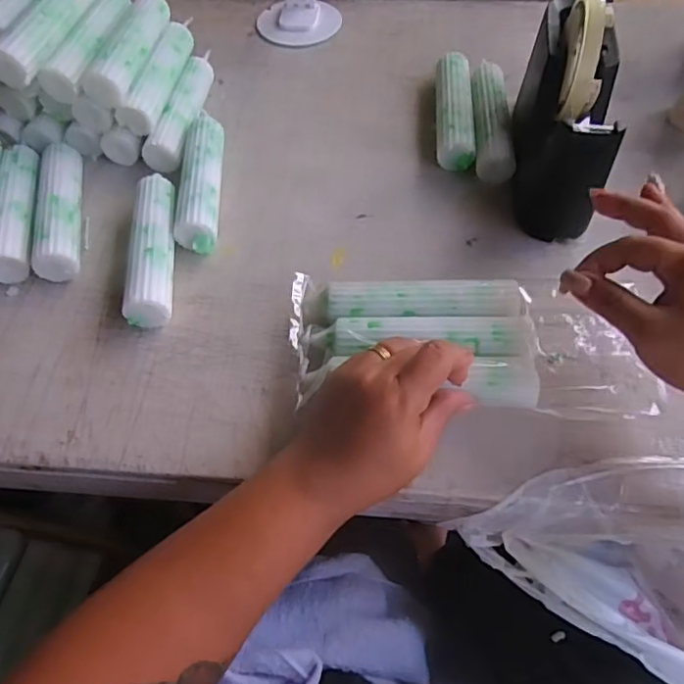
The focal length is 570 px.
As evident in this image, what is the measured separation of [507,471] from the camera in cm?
36.1

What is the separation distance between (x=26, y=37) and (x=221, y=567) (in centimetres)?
43.4

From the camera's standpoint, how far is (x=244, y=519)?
0.312 meters

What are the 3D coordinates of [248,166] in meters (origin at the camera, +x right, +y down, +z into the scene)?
(-0.085, -0.160, 0.517)

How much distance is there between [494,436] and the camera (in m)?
0.363

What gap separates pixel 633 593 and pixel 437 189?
1.198 feet

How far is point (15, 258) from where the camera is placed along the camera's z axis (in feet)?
1.437

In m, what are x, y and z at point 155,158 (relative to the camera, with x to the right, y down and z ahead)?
(-0.166, -0.163, 0.504)

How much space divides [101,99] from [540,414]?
0.438m

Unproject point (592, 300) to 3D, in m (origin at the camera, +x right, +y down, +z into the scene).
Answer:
(0.145, -0.024, 0.329)

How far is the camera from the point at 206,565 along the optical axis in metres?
0.300

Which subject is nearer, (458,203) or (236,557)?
(236,557)

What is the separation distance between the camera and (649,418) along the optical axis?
380 mm

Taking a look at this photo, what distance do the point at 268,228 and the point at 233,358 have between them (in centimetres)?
12.3

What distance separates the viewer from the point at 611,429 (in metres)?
0.378

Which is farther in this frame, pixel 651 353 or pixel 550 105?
pixel 550 105

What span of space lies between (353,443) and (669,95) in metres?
0.501

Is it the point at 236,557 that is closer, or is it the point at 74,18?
the point at 236,557

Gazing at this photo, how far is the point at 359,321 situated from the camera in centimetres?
39.1

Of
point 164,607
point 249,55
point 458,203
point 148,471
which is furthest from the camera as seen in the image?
point 249,55

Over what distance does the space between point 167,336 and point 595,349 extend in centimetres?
31.4

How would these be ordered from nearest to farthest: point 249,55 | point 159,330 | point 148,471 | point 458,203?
point 148,471, point 159,330, point 458,203, point 249,55

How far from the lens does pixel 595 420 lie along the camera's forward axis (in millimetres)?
381
